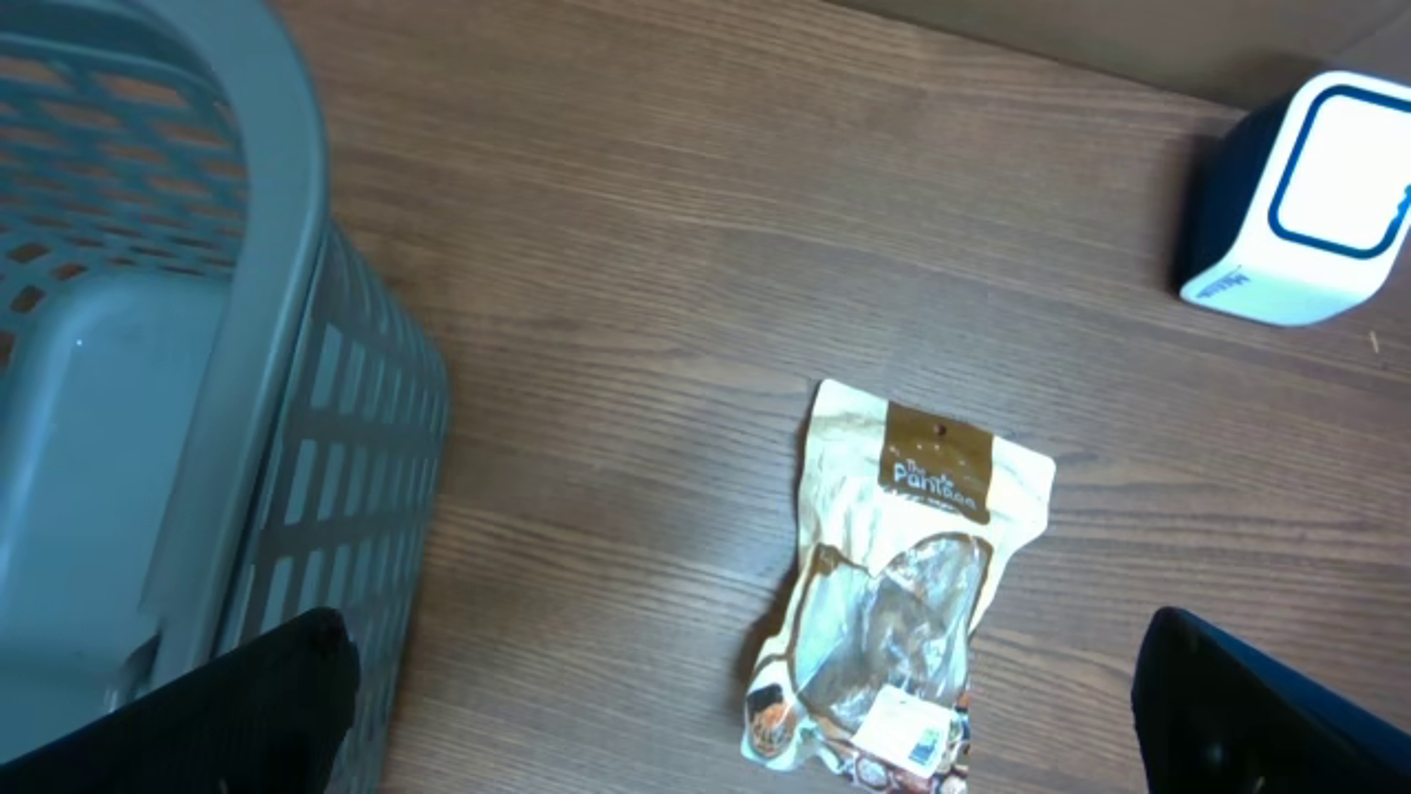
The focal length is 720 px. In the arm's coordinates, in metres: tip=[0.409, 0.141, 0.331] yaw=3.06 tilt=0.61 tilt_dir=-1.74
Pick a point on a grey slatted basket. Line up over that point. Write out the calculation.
Grey slatted basket: pixel (228, 393)
Where the gripper would land: (672, 540)
Offset right in the picture: about -0.100 m
Offset up in the picture: about 0.043 m
Picture right, in the arm's axes = (cos(yaw), sin(yaw)) = (cos(3.06), sin(3.06)) = (-0.997, 0.082)
Picture up, in the arm's axes = (-sin(yaw), cos(yaw)) = (-0.082, -0.997)
Move = offset right * picture right + offset up * picture up = -0.100 * (-0.997, 0.082) + 0.043 * (-0.082, -0.997) = (0.096, -0.051) m
Target = tip + move = (0.409, 0.141) + (0.096, -0.051) = (0.505, 0.090) m
Distance to move = sqrt(0.096^2 + (-0.051)^2) = 0.109 m
Lined up already (within 0.02 m)? 0.109 >= 0.02, so no
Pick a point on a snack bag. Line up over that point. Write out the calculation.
Snack bag: pixel (922, 495)
Where the gripper would land: (672, 540)
Offset right in the picture: about 0.142 m
Offset up in the picture: about 0.028 m
Picture right, in the arm's axes = (cos(yaw), sin(yaw)) = (cos(3.06), sin(3.06)) = (-0.997, 0.082)
Picture up, in the arm's axes = (-sin(yaw), cos(yaw)) = (-0.082, -0.997)
Move = offset right * picture right + offset up * picture up = 0.142 * (-0.997, 0.082) + 0.028 * (-0.082, -0.997) = (-0.144, -0.016) m
Target = tip + move = (0.409, 0.141) + (-0.144, -0.016) = (0.265, 0.125) m
Distance to move = sqrt((-0.144)^2 + (-0.016)^2) = 0.145 m
Lined up already (within 0.02 m)? 0.145 >= 0.02, so no
